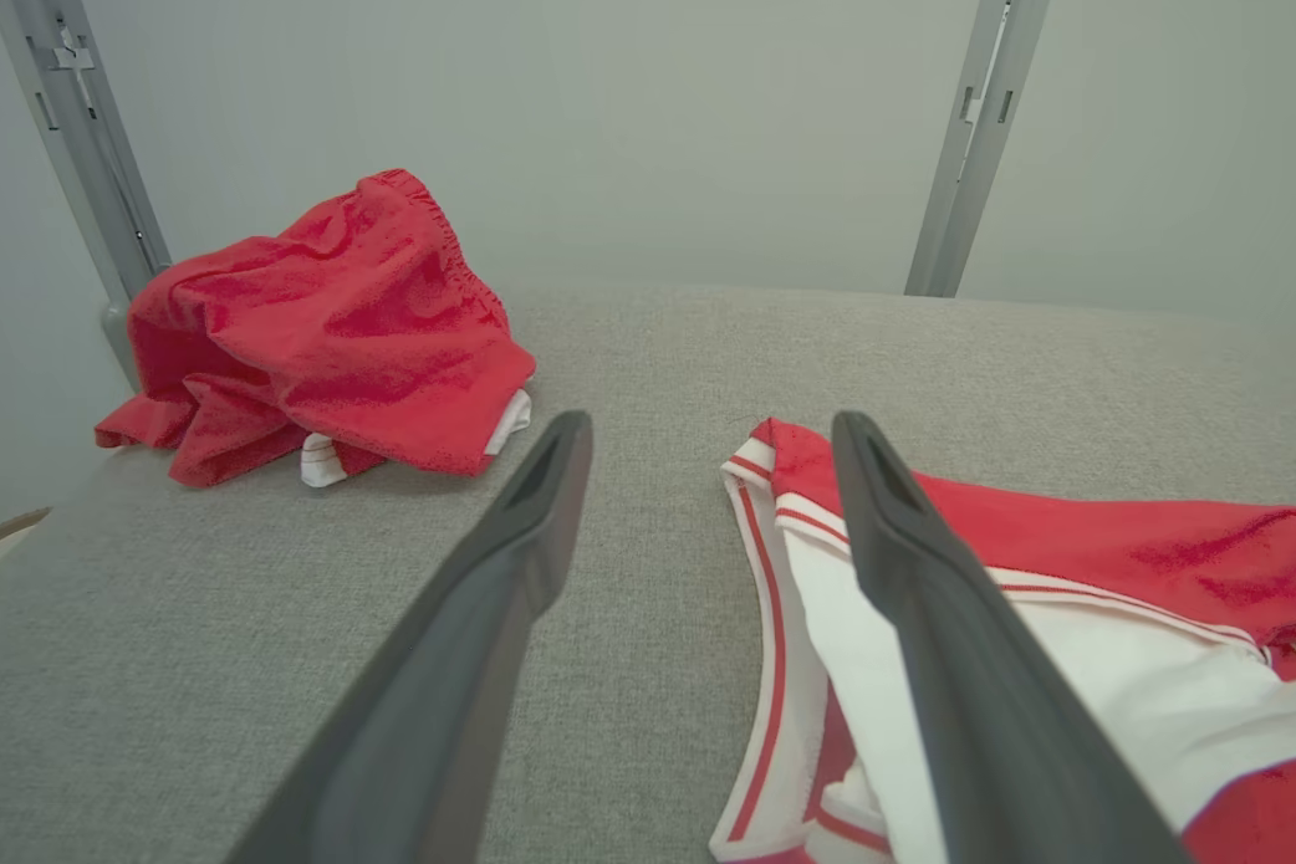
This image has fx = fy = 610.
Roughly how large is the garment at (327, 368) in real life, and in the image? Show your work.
Physical size ≈ 18.1 cm
Opposite edges: (158, 447), (491, 293)
Apparent size = sqrt((491 - 158)^2 + (447 - 293)^2) = 367 px
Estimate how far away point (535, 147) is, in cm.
69.6
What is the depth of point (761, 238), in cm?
76.1
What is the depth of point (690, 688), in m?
0.20
